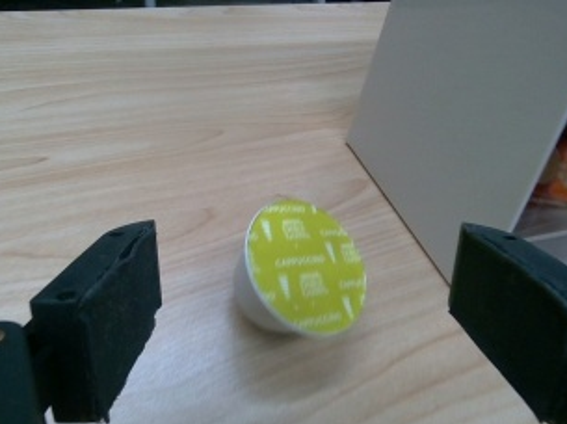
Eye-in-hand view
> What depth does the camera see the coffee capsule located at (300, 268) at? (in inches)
Depth: 5.9 in.
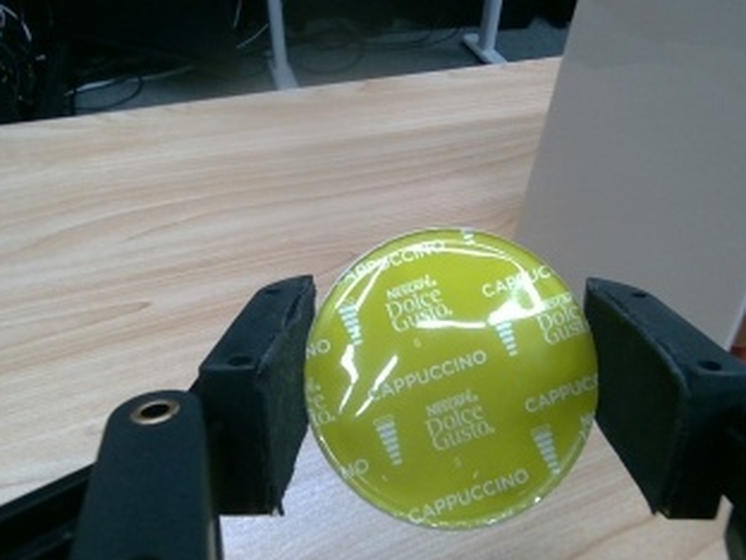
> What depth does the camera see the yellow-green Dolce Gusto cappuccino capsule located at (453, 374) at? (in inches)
Depth: 3.2 in.
